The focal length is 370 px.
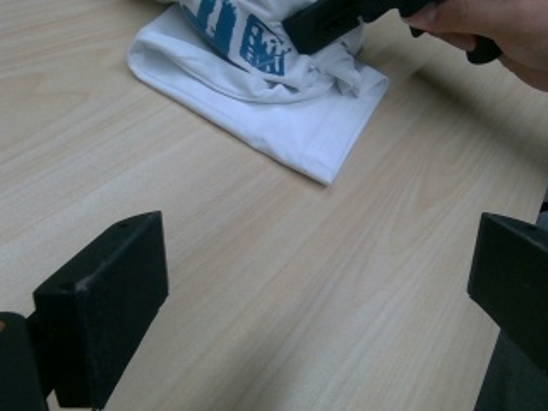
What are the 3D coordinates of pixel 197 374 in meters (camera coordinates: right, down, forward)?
(-0.028, 0.062, 0.137)

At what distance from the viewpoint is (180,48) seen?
207mm

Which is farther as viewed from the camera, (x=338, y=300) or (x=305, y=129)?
(x=305, y=129)

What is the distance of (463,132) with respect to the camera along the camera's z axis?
0.27 metres

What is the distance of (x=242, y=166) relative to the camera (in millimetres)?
193

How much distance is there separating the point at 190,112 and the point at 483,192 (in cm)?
19.3

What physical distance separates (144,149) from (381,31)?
0.24 meters

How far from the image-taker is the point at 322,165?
206 millimetres

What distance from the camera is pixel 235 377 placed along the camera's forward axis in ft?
0.46

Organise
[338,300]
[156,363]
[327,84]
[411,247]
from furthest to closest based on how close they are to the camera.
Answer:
1. [327,84]
2. [411,247]
3. [338,300]
4. [156,363]

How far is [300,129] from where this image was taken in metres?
0.22

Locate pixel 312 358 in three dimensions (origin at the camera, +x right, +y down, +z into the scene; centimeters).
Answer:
(1.6, 6.3, 15.1)

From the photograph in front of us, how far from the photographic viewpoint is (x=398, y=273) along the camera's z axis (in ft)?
0.61

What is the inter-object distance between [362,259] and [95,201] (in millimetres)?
126

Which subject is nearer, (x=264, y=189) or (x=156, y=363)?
(x=156, y=363)

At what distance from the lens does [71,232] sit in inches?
5.93

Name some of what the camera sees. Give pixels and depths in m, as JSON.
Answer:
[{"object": "T-shirt", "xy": [283, 95], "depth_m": 0.220}]

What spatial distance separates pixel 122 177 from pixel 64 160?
1.00 inches
